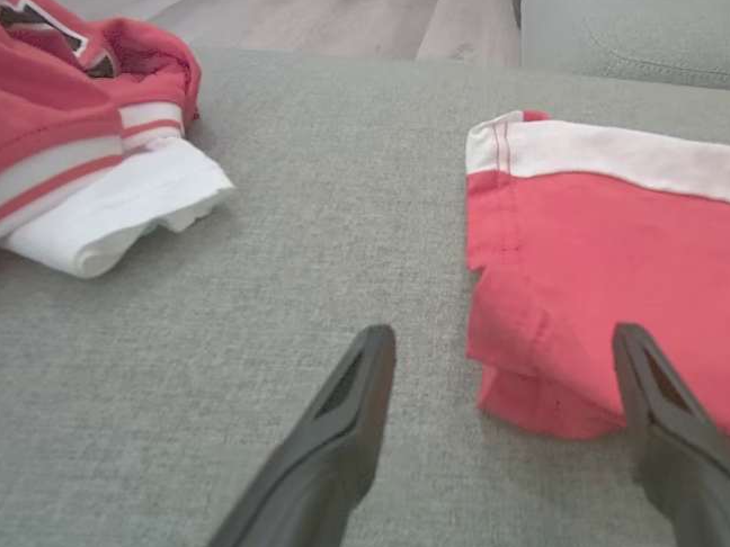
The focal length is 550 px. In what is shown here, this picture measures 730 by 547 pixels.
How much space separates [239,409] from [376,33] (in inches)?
62.86

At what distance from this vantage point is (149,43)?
25.8cm

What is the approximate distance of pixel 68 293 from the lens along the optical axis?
0.617ft

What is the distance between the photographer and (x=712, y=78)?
465 millimetres

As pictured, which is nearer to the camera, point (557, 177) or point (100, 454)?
point (100, 454)

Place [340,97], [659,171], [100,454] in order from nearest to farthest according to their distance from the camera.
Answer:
[100,454], [659,171], [340,97]

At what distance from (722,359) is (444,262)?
0.298ft

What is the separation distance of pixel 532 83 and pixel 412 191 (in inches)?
5.62

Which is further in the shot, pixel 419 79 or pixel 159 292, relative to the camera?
pixel 419 79

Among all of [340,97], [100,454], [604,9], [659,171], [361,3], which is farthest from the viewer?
[361,3]

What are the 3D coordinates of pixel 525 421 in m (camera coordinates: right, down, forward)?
(0.040, 0.038, 0.134)

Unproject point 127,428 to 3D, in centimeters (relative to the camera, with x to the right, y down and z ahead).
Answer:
(-5.7, 3.8, 14.9)

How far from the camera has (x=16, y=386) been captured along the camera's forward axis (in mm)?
163

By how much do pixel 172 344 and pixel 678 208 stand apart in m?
0.171

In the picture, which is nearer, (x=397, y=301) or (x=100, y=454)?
(x=100, y=454)

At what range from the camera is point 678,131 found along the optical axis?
0.821ft

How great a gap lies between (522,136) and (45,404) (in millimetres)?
175

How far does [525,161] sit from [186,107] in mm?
143

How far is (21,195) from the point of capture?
0.190 m

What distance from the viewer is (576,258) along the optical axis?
169 mm

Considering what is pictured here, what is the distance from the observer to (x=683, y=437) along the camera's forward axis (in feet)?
0.224

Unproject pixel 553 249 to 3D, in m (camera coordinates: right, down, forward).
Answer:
(0.061, -0.008, 0.172)

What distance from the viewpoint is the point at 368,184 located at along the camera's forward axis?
0.730 ft
